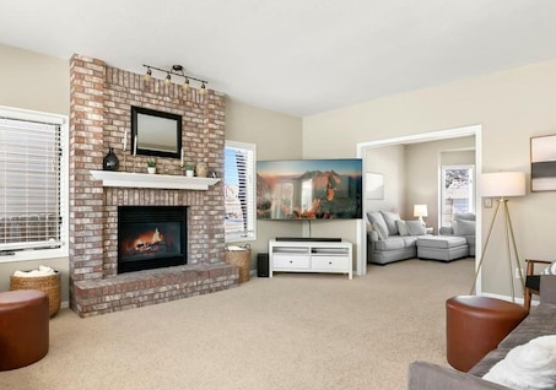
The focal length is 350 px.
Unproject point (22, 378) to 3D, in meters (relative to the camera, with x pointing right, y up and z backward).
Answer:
(-1.59, -1.14, -1.92)

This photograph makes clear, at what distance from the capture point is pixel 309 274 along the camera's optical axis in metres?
5.71

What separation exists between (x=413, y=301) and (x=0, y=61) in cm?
501

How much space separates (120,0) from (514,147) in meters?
4.43

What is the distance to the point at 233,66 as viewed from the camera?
4115mm

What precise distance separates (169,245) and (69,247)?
1265 mm

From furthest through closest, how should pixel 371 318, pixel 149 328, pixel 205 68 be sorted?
1. pixel 205 68
2. pixel 371 318
3. pixel 149 328

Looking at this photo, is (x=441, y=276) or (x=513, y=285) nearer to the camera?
(x=513, y=285)

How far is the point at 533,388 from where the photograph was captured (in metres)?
1.08

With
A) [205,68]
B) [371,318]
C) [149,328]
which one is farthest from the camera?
[205,68]

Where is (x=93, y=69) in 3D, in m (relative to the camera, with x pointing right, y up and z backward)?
(-1.99, 1.35, -3.67)

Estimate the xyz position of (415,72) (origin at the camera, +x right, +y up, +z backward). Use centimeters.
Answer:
(160, 144, -459)

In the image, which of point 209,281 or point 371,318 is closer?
point 371,318

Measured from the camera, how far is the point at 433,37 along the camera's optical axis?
3657 millimetres

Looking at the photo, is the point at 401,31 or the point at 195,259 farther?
the point at 195,259

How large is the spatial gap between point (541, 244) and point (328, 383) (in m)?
3.44

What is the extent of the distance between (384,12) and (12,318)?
361cm

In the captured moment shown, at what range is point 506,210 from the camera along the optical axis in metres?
4.38

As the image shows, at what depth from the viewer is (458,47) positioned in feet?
12.9

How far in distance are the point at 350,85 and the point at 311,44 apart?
4.70ft

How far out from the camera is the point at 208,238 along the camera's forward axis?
474 cm

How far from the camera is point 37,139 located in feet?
11.3

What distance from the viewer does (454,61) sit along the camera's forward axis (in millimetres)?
4303
